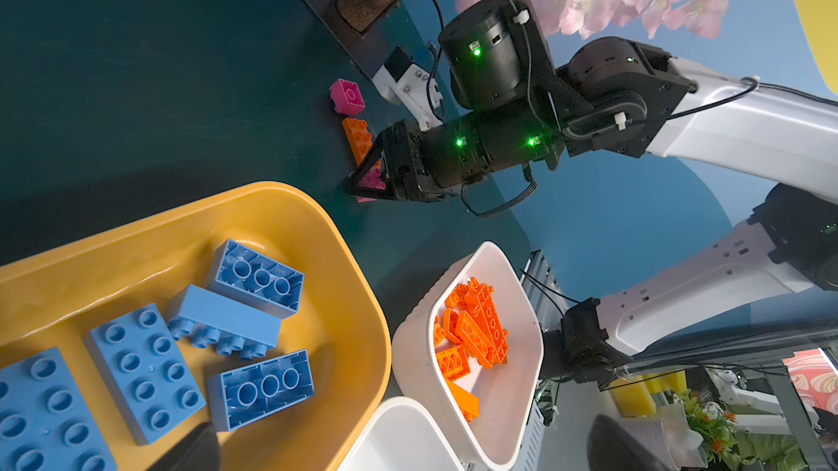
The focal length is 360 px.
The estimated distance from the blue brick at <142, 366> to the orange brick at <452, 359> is 31 cm.
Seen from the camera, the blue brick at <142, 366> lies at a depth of 19 cm.
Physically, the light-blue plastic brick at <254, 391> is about 7 cm in length.
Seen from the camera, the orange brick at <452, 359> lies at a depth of 42 cm.
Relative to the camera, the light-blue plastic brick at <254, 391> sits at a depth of 24 cm.
